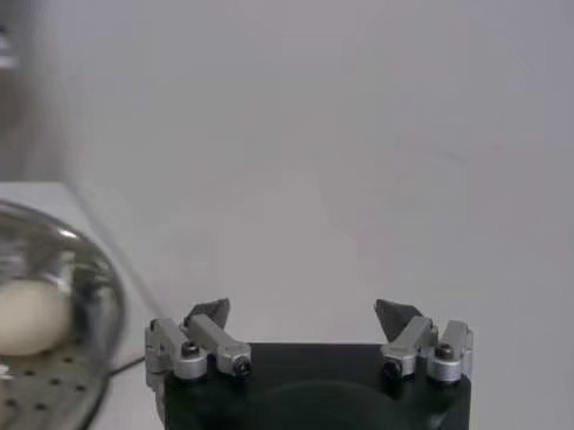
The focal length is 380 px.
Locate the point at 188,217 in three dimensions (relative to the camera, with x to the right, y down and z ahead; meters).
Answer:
(-0.155, 0.005, 0.606)

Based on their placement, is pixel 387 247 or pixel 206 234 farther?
pixel 206 234

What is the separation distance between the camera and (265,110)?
475mm

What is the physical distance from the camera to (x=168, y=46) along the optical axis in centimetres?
61.9

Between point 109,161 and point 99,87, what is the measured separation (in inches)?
6.38

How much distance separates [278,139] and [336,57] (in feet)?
0.373

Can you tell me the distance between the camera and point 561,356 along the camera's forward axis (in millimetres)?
286

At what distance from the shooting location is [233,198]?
1.729 feet

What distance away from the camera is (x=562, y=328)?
0.284 m

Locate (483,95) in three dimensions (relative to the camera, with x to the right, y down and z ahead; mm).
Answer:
(161, -98, 313)

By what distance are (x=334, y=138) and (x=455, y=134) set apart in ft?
0.409

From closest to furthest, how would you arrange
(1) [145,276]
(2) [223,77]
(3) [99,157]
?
1. (2) [223,77]
2. (1) [145,276]
3. (3) [99,157]

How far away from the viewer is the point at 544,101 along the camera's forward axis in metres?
0.286

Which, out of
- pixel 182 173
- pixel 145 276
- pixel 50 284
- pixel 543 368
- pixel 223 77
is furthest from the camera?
pixel 145 276

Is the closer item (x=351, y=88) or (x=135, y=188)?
(x=351, y=88)

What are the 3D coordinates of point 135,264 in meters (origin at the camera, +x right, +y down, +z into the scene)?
(-0.286, 0.093, 0.716)

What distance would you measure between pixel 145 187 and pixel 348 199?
43.7 cm

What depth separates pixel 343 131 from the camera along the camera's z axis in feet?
1.319

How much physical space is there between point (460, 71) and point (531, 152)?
9.0cm

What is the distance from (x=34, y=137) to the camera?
1.072m

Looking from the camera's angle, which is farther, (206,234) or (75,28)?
(75,28)

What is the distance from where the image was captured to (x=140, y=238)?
71.9cm

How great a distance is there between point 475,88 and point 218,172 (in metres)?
0.348
